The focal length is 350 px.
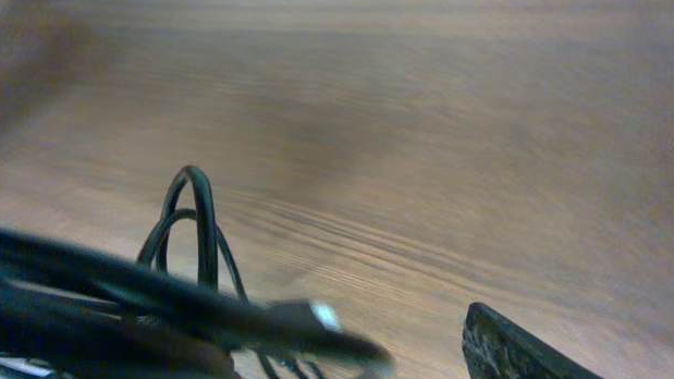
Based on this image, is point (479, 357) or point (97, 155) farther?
point (97, 155)

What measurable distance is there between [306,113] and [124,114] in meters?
0.30

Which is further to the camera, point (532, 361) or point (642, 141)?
point (642, 141)

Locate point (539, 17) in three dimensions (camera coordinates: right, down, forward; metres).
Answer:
(0.217, -0.184, 0.378)

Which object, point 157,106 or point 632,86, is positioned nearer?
point 632,86

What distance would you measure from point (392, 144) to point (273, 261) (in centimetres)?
17.7

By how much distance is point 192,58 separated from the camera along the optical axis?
51.8 cm

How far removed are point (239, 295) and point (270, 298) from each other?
36 millimetres

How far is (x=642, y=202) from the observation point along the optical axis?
0.29 metres

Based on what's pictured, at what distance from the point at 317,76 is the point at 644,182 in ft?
1.12

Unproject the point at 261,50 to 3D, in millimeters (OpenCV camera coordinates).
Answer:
(-103, -190, 481)

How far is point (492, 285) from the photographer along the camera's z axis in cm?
30.6

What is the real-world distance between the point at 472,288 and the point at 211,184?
12.19 inches

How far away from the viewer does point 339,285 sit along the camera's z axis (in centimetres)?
34.4

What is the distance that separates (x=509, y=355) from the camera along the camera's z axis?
7.2cm

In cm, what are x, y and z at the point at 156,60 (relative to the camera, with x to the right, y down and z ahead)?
(-28.1, -20.1, 54.2)

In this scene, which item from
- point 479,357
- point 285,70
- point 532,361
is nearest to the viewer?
point 532,361

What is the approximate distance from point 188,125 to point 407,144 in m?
0.29

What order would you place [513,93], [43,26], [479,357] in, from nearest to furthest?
1. [479,357]
2. [513,93]
3. [43,26]

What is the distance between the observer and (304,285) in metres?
0.35

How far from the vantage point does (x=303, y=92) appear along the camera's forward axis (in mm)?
437

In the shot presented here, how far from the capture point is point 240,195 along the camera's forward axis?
16.19 inches

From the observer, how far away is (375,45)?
42.9 cm
